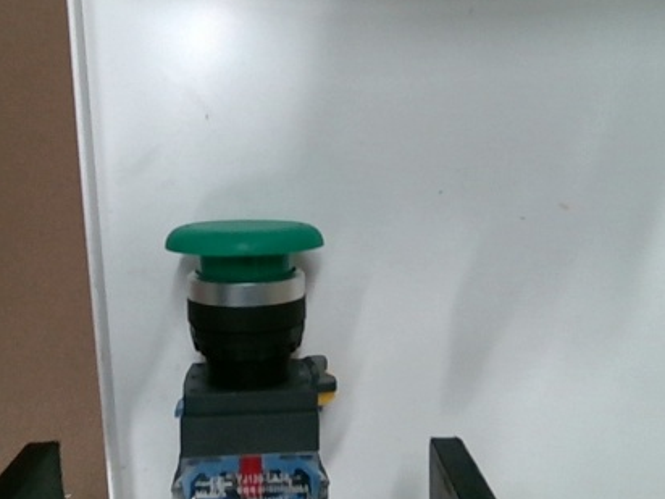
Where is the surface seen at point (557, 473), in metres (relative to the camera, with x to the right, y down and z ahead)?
(0.066, 0.066, 0.191)

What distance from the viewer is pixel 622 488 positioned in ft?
0.64

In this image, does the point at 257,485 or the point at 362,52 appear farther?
the point at 362,52

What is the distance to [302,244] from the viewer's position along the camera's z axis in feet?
0.48

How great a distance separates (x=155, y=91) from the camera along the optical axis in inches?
6.56

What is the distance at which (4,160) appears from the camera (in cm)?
23.6

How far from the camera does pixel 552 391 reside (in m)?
0.19

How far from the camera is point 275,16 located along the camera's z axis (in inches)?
6.68

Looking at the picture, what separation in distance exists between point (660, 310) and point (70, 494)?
0.23 metres

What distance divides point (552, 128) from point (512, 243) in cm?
3.5

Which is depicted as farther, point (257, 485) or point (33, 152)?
point (33, 152)

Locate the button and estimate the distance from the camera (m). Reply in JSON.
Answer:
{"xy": [242, 369], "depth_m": 0.144}

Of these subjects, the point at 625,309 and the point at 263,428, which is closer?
the point at 263,428

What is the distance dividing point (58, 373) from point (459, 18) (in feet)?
0.65

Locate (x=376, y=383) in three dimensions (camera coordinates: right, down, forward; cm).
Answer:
(1.2, 3.8, 18.1)

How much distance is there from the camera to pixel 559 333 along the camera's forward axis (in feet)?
0.61

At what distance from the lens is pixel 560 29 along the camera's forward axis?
18.1 centimetres

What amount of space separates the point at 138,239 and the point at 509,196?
10.5 cm
